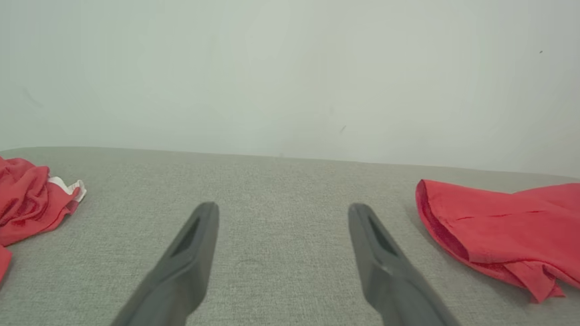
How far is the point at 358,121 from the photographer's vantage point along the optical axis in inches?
27.67

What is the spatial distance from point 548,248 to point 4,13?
31.93 inches

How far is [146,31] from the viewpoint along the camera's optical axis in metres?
0.57

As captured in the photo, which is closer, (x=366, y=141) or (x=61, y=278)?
(x=61, y=278)

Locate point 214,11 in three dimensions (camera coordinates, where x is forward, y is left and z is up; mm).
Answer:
(581, 131, 261)

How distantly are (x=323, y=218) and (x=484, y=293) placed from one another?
156mm

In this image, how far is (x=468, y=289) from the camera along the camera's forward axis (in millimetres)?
268

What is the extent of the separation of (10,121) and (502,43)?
3.209 ft

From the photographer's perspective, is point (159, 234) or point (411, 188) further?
point (411, 188)

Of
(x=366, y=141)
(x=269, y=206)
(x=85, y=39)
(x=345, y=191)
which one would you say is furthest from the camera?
(x=366, y=141)

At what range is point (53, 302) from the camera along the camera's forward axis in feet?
0.66

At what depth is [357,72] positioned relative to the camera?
66.4 centimetres

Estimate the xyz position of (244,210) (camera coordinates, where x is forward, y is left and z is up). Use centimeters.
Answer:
(33.1, 4.7, -4.9)

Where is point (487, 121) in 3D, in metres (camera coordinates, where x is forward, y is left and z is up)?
(0.752, -0.442, 0.092)

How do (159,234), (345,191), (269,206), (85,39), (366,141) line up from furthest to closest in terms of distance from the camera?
(366,141), (85,39), (345,191), (269,206), (159,234)

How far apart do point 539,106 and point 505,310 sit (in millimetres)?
684

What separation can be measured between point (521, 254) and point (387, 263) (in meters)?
0.26

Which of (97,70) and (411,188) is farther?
(97,70)

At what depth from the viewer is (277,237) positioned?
0.29 metres

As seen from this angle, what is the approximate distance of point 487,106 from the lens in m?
0.74

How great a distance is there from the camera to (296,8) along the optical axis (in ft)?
1.98

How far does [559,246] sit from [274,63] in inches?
20.09

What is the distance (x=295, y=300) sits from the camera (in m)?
0.23
